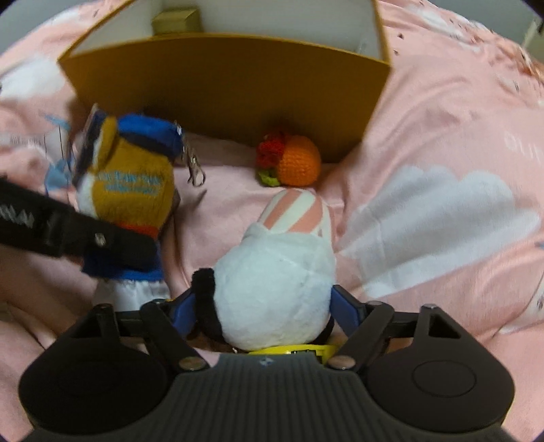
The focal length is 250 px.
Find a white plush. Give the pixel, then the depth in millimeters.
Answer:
(279, 282), 121 millimeters

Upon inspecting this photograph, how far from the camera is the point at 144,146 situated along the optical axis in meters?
0.12

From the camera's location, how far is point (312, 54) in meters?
0.13

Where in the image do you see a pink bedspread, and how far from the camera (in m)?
(442, 143), 0.143 m

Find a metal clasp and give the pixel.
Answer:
[195,169]

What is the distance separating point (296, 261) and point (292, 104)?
0.380ft

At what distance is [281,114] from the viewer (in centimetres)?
18.2

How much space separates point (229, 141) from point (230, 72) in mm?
76

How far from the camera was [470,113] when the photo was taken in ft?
0.47

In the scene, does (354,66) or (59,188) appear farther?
(59,188)

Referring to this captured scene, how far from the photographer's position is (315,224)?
152mm

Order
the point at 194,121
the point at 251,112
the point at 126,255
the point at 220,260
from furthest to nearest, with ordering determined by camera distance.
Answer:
the point at 194,121
the point at 251,112
the point at 220,260
the point at 126,255

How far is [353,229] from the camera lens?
175 mm

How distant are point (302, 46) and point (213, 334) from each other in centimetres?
17.1

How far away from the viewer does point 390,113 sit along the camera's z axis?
18.2 cm

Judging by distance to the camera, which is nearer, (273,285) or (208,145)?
(273,285)

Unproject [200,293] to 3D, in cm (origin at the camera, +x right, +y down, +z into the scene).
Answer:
(-3.3, 3.2, 12.2)

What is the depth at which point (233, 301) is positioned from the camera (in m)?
0.12

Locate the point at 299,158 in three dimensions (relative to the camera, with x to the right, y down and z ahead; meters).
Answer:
(0.024, -0.052, 0.183)

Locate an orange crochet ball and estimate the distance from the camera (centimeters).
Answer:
(295, 163), 18.4 centimeters

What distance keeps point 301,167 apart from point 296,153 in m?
0.01
